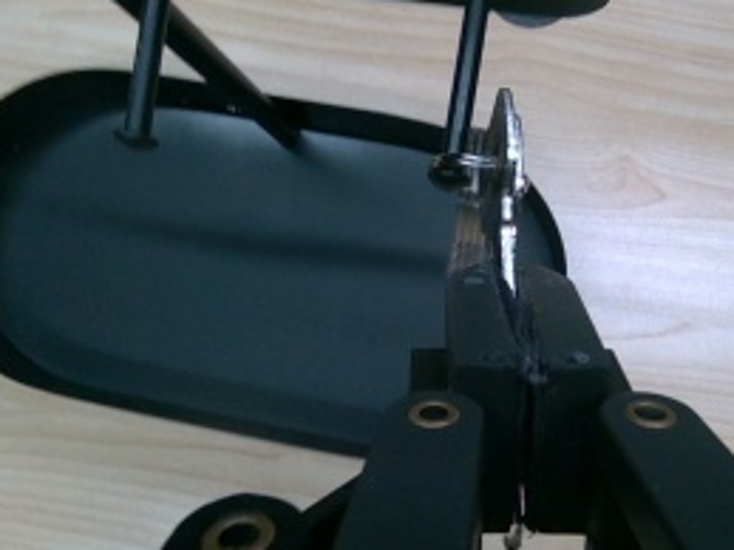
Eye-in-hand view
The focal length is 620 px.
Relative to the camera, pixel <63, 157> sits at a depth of 0.341 m.
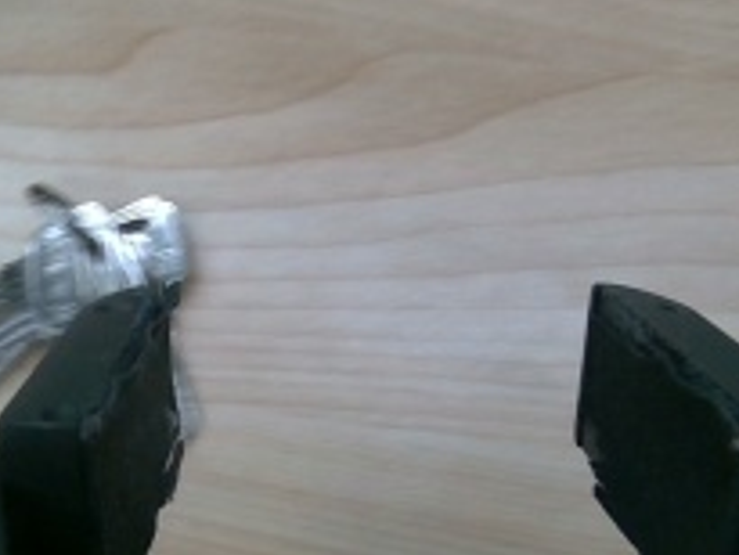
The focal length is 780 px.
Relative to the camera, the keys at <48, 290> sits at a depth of 0.164 m.
